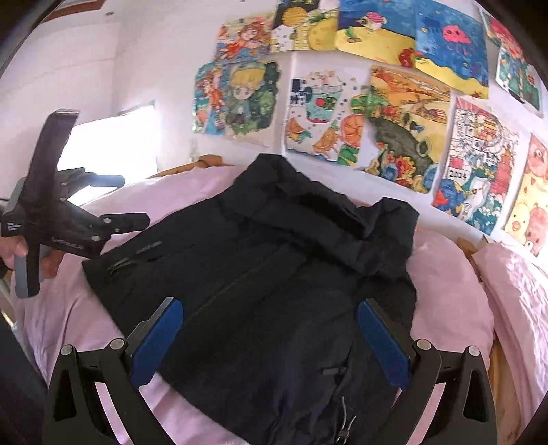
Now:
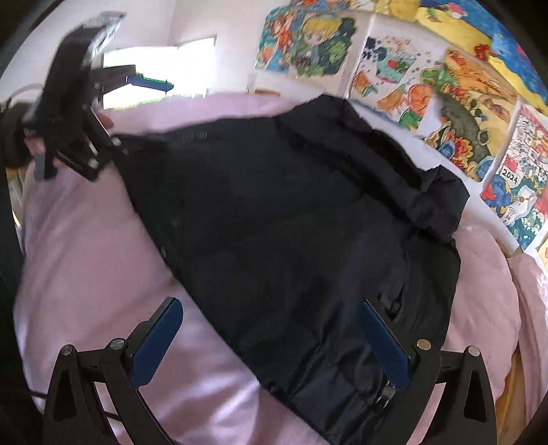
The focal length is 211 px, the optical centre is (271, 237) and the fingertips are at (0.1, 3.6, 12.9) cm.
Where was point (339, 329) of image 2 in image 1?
[289, 406]
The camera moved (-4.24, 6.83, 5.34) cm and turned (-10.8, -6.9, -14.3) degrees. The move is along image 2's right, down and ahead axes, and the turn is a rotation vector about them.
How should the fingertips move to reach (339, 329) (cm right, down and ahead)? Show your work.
In image 1: (289, 406)
Lens distortion: too large to triangulate
Depth ≈ 12.3 cm
Right of the camera ≈ 4.4 cm
Down from the camera ≈ 6.0 cm
From the fingertips = (right, down, depth) - fingertips = (4.4, 6.0, 12.3) - (0.1, 3.6, 12.9) = (4.3, 2.4, -0.6) cm
Between the fingers? no
